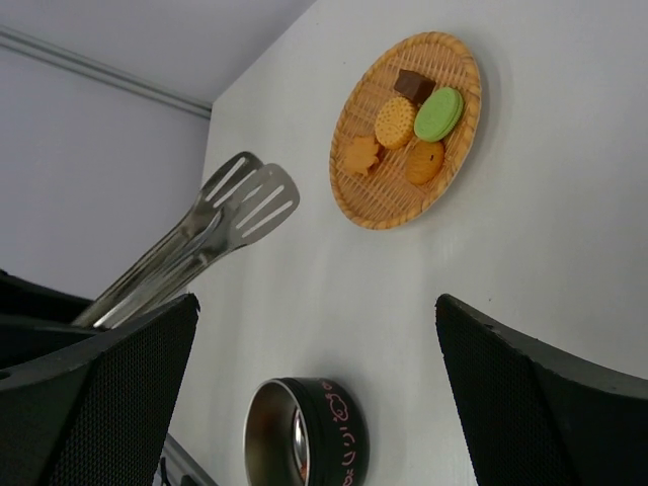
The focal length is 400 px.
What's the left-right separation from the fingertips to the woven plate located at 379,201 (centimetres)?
5.6 right

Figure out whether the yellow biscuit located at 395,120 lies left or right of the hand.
right

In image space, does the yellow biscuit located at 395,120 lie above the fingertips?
yes

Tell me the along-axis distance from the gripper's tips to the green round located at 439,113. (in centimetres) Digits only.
20.0

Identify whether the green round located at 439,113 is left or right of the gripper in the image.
right

